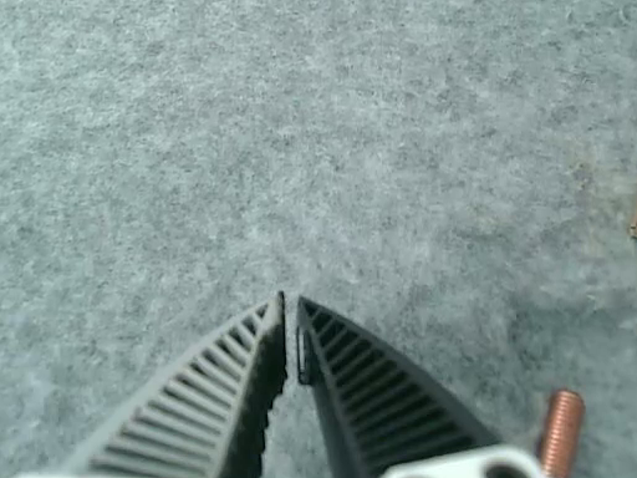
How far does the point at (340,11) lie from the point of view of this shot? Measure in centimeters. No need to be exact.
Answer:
around 24 cm
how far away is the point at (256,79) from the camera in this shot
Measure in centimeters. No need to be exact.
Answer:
around 22 cm
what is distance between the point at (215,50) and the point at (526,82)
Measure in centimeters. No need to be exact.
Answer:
around 13 cm
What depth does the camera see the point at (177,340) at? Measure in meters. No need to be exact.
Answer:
around 0.19 m
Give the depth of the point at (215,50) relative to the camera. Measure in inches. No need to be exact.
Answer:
around 9 in
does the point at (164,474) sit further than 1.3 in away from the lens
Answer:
yes
